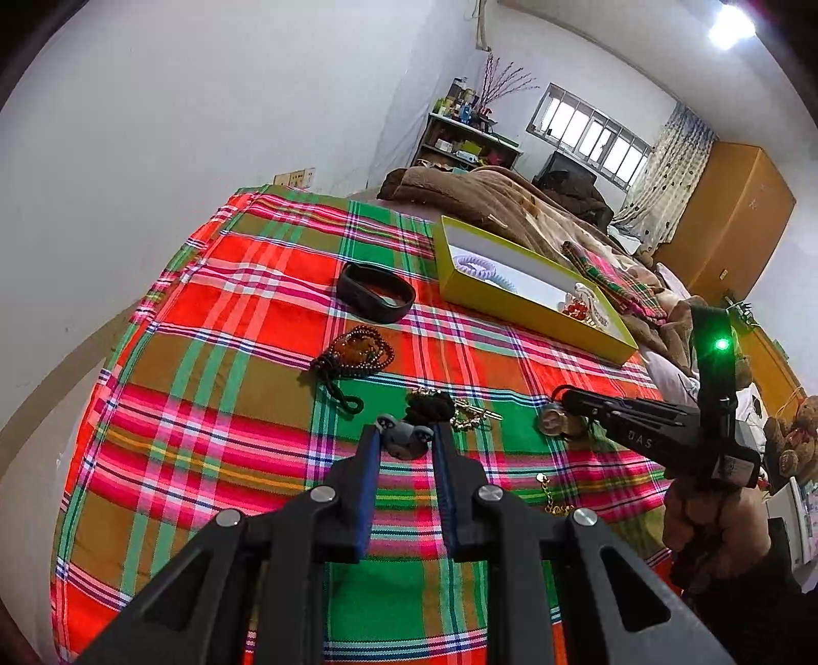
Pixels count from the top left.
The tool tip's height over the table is 1.5 in.
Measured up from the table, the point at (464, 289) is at 0.7 in.
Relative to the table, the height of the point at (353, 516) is 2.8 in.
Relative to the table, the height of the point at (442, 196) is 0.6 in.
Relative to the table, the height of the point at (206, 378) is 0.0 in.
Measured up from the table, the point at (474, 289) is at 0.9 in.
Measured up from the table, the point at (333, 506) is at 2.7 in.
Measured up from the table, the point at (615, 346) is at 0.9 in.
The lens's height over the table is 5.9 in.
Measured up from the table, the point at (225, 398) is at 0.0 in.
